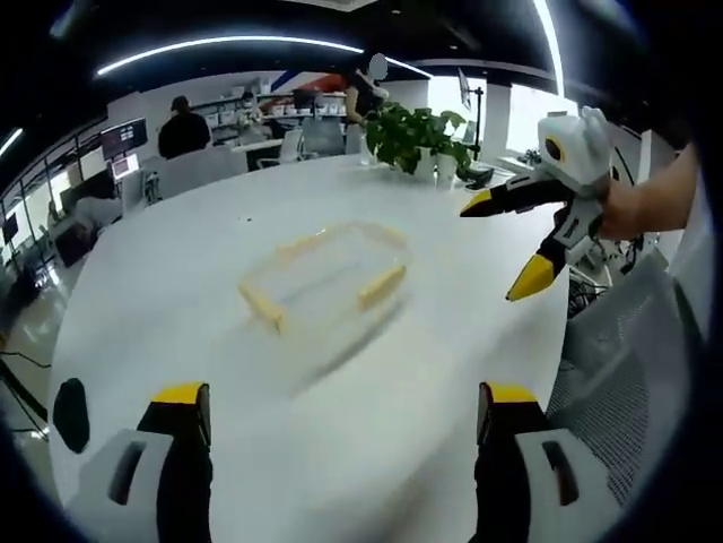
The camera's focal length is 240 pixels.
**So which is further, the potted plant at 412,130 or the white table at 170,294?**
I think the potted plant.

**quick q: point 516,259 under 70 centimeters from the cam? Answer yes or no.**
yes

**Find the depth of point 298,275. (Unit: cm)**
Roughly 32.2 centimeters from the viewpoint.

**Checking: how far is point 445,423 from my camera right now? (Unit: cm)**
Somewhere near 16.1 centimeters.

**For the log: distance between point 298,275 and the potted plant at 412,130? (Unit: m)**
0.594 meters or so.

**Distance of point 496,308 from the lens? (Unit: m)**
About 0.274 meters.

